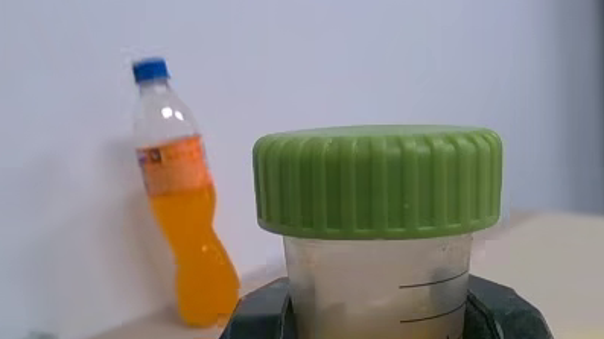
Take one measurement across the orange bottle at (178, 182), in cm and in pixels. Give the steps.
True size ≈ 25.1 cm
Edges: (145, 59), (216, 322)
Size in pixels = √((216 - 145)² + (322 - 59)²) = 272 px
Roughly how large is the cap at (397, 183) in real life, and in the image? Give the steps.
True size ≈ 3.2 cm
Edges: (254, 183), (501, 183)
Size in pixels = 501 - 254 = 247 px
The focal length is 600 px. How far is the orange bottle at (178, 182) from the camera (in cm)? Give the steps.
Depth = focal length · true size / size in pixels = 600 · 25.1 / 272 = 55.4 cm
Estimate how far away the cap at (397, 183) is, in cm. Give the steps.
Depth = focal length · true size / size in pixels = 600 · 3.2 / 247 = 7.8 cm
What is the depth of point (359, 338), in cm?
8.0
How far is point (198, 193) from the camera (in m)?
0.556
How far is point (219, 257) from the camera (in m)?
0.582
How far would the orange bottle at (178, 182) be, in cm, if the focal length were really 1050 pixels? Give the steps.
Depth = focal length · true size / size in pixels = 1050 · 25.1 / 272 = 96.9 cm
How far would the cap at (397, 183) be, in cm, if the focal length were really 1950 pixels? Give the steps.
Depth = focal length · true size / size in pixels = 1950 · 3.2 / 247 = 25.3 cm
